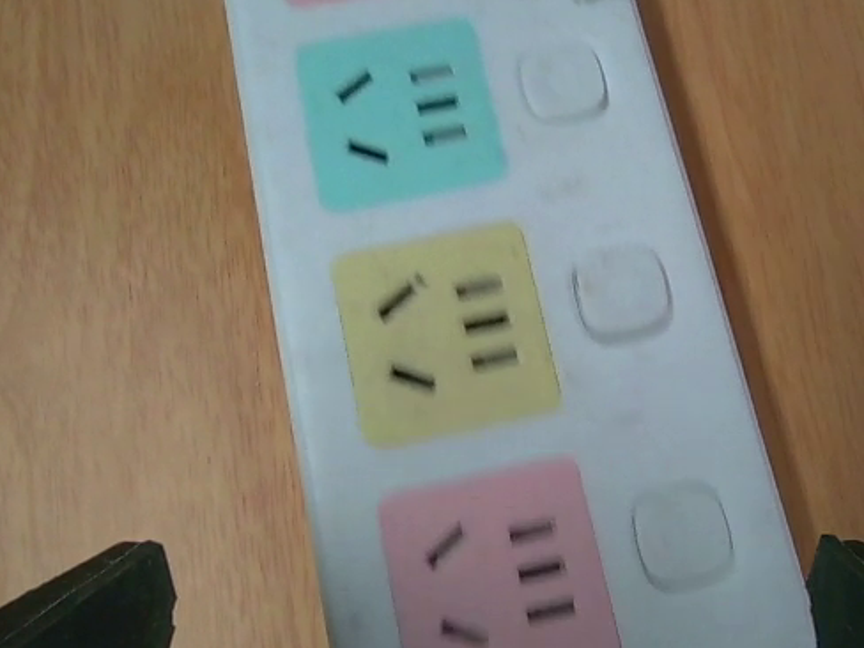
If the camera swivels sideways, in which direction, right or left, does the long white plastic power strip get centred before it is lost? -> right
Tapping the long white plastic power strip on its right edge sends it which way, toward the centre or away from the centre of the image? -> toward the centre
